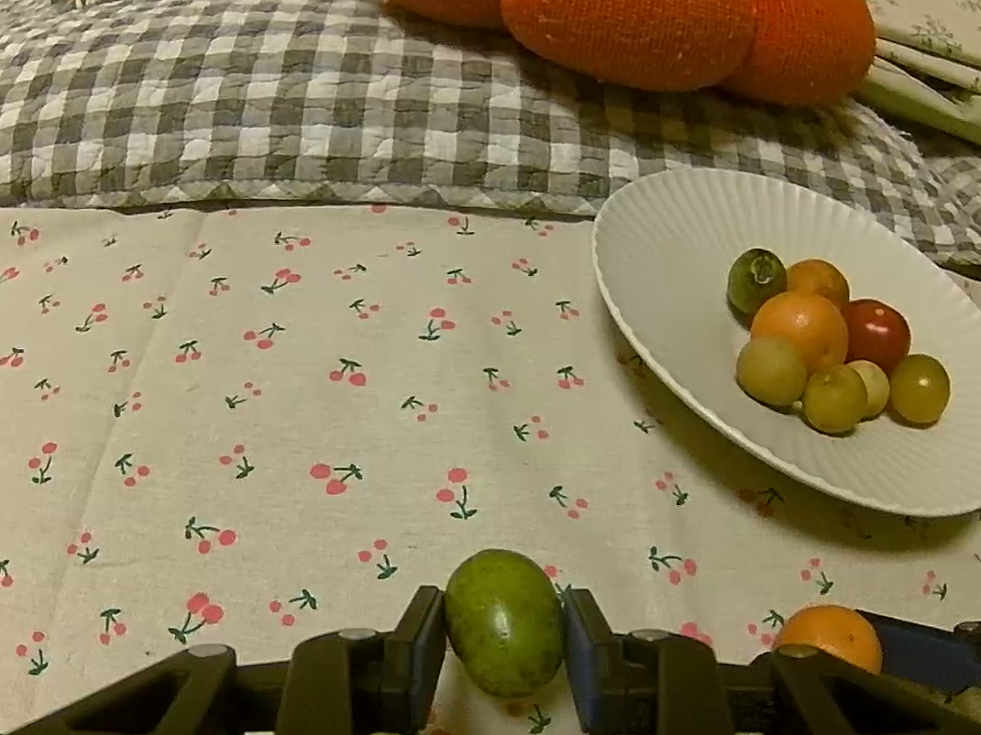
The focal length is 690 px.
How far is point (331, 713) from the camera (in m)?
0.079
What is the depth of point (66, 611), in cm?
17.7
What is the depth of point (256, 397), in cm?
24.0
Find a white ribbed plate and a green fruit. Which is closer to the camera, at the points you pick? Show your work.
White ribbed plate: at (669, 239), depth ≈ 29.6 cm
Green fruit: at (501, 603), depth ≈ 14.4 cm
Comparison: 14.4 < 29.6
Closer: green fruit
